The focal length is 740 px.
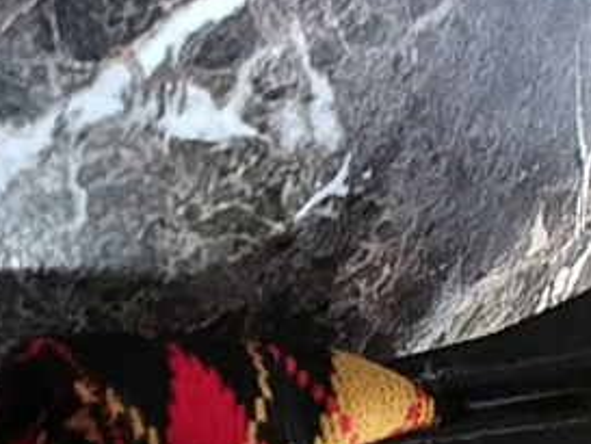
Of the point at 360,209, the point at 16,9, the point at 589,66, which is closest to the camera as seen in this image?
the point at 16,9

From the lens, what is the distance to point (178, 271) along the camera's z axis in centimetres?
12.5

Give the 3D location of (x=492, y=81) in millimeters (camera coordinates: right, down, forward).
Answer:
(52, -36, 188)

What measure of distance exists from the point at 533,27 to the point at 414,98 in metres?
0.062

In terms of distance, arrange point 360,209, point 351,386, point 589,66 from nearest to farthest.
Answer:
point 351,386 < point 360,209 < point 589,66

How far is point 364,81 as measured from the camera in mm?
149

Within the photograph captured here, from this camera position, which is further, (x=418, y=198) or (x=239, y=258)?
(x=418, y=198)

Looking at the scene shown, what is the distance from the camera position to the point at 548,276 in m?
0.245

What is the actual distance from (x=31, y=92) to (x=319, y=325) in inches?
3.28

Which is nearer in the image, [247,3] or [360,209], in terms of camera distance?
[247,3]

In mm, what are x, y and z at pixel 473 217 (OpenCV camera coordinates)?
(47, -1, 195)

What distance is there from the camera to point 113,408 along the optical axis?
9.0 cm

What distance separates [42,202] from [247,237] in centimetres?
4.3

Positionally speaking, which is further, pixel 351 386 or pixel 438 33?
pixel 438 33

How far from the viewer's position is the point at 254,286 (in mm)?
139

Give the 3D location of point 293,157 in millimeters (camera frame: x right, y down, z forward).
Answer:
(0, -12, 138)

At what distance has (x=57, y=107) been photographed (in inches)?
3.96

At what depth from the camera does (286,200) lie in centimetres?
14.0

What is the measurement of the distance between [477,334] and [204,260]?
11.4 centimetres

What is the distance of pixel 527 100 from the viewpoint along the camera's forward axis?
0.671 ft

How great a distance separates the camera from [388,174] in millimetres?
162

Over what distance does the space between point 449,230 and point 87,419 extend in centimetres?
11.8

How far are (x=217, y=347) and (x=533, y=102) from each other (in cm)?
13.8
